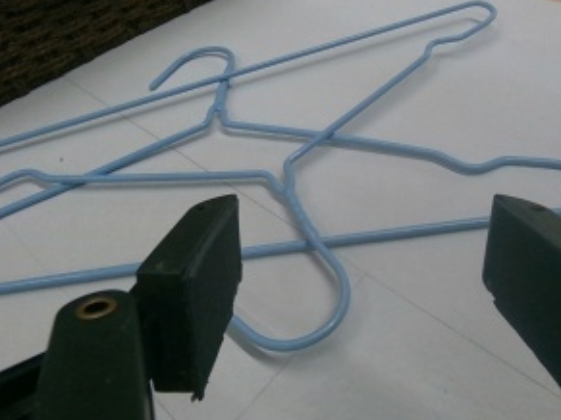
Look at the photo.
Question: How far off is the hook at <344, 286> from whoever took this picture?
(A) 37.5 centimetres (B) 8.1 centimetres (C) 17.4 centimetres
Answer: C

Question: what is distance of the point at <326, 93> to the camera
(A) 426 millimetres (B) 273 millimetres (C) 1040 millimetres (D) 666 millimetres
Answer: B

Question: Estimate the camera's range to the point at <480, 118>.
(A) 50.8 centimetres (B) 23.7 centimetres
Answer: B

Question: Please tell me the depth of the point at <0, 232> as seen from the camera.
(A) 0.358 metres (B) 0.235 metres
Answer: B

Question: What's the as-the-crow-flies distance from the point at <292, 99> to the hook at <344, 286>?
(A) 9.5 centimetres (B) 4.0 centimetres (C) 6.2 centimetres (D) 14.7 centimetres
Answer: D

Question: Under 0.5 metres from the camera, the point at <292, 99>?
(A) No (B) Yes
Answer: B

